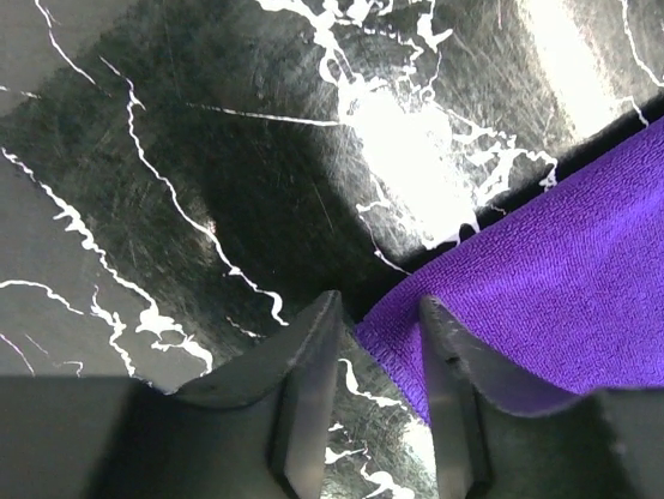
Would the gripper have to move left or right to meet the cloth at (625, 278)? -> Right.
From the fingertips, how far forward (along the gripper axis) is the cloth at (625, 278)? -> 1.8 cm.
